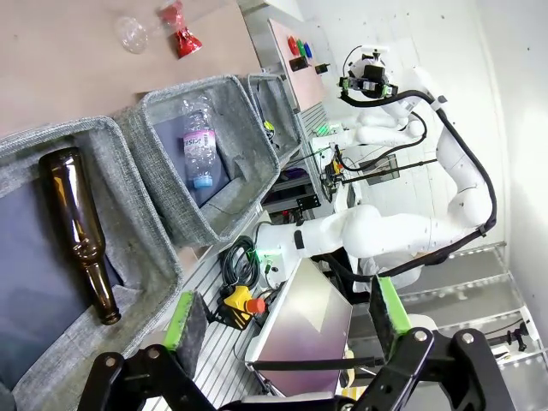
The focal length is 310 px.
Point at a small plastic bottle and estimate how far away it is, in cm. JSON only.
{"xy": [199, 137], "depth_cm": 50.8}
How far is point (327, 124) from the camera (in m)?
2.527
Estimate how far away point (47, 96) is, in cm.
28.4
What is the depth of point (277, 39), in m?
1.667
